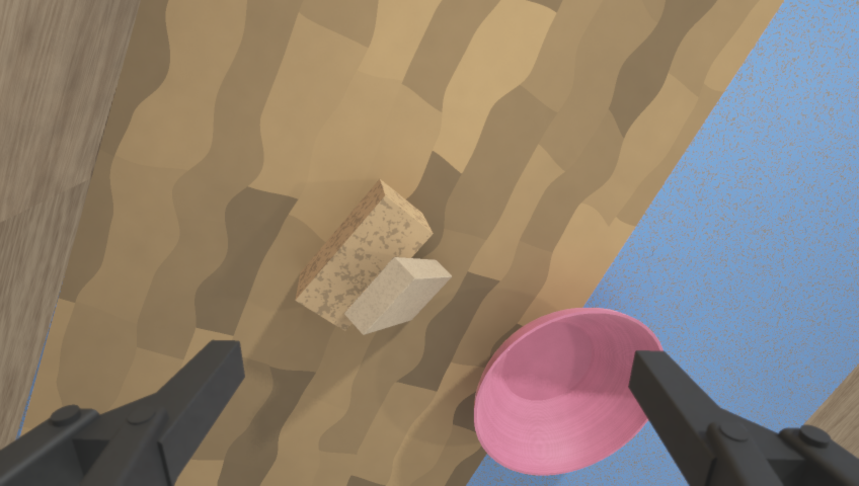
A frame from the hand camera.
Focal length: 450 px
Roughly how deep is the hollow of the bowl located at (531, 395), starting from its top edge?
1.7 inches

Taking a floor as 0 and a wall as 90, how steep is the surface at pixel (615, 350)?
44°

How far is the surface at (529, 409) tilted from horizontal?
41°

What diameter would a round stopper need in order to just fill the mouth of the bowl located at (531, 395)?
5.8 inches

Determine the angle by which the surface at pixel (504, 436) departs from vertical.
37°

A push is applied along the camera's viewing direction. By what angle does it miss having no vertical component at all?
65°

